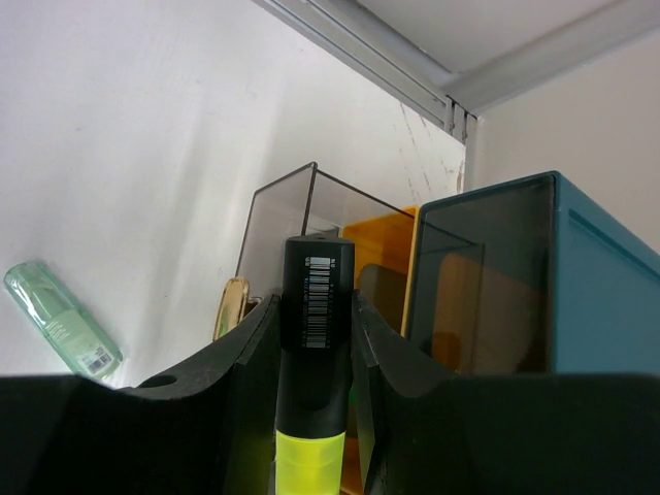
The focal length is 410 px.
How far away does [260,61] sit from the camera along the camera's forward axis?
0.366 m

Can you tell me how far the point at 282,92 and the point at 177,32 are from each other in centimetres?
9.8

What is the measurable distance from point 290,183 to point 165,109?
16.0 cm

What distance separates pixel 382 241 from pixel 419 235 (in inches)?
2.39

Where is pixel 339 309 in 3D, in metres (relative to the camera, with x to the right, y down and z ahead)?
(0.003, 0.020, 0.140)

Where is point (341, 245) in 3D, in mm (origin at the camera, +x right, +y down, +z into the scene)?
(3, -2, 140)

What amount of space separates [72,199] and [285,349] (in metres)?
0.210

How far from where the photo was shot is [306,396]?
0.139 metres

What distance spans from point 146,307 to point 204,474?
0.820ft

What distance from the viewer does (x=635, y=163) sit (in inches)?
16.25

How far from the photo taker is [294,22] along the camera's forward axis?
15.93 inches

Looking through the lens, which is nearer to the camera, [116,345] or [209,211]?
[116,345]

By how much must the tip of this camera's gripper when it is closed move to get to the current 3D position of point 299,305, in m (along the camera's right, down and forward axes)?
(-0.006, 0.000, -0.010)

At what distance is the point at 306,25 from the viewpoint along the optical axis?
1.362 feet

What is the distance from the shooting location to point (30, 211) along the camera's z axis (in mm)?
250

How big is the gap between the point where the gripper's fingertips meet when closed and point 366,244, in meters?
0.151

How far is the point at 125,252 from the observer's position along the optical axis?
281 mm

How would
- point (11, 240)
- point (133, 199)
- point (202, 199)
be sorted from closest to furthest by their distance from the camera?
point (11, 240) → point (133, 199) → point (202, 199)

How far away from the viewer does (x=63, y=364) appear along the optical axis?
0.827 ft

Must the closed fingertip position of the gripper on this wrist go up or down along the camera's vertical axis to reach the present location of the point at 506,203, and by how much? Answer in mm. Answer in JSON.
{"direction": "up", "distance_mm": 41}

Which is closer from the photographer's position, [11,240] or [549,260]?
[549,260]

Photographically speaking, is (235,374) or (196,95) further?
(196,95)

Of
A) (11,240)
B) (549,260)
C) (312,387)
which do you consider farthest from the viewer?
(11,240)

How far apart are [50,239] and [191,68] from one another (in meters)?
0.169

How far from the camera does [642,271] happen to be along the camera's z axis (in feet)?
0.751

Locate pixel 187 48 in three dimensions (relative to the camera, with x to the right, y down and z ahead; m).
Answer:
(-0.116, -0.162, 0.325)

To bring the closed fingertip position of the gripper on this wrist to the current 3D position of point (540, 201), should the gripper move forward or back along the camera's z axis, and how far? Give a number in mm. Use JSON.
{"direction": "forward", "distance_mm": 27}
